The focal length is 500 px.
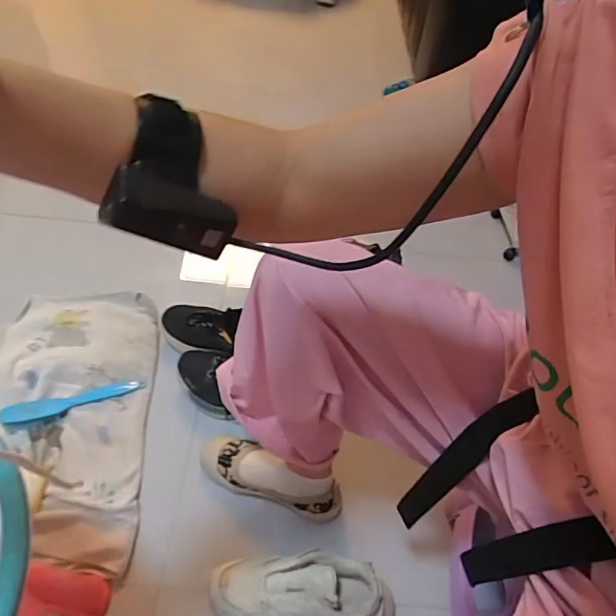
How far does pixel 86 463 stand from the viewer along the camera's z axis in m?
0.831

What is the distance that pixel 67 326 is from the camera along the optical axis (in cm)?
100.2

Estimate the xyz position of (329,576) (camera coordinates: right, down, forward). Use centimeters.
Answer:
(2.9, 35.9, 66.8)

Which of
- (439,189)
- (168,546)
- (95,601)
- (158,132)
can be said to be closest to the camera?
(439,189)

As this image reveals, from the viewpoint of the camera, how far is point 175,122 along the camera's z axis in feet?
0.920

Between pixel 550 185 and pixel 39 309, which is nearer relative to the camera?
pixel 550 185

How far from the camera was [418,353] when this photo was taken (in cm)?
51.5

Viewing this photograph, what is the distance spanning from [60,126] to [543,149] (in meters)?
0.233

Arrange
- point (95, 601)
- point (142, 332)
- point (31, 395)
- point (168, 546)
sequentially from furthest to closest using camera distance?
point (142, 332) > point (31, 395) > point (168, 546) > point (95, 601)

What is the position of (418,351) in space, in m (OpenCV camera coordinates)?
(0.114, 0.044, 0.514)

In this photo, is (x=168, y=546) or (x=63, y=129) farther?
(x=168, y=546)

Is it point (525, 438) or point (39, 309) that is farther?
point (39, 309)

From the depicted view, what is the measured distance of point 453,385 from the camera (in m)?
0.520

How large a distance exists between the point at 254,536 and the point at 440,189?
0.703 m

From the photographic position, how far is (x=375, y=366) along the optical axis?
0.520 meters

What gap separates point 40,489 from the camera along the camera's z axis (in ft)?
2.556

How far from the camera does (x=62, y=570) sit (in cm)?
71.1

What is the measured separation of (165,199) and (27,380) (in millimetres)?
790

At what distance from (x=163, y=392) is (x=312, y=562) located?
400 mm

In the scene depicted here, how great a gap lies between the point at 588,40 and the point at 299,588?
67.4cm

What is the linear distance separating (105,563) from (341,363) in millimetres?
500

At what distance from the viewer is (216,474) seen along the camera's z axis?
82.5 cm

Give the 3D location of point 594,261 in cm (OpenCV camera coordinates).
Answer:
(12.9, -2.1, 22.5)
